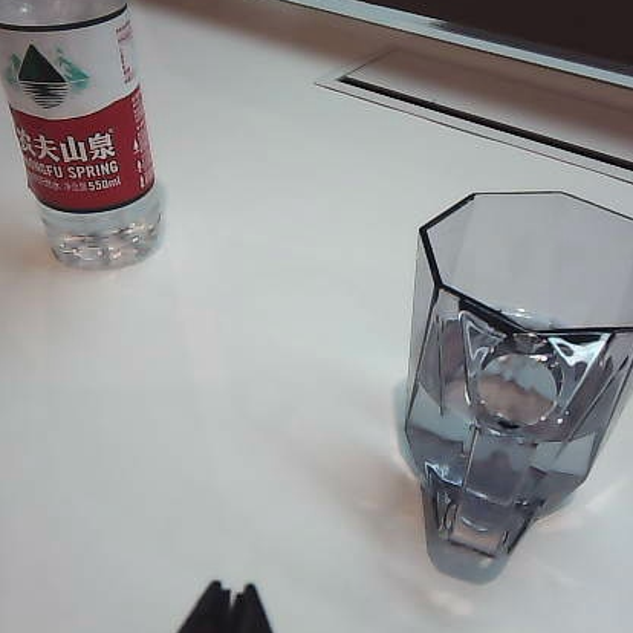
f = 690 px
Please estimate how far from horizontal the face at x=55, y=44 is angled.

87°

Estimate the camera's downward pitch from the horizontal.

40°

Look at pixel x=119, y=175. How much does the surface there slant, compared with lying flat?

90°

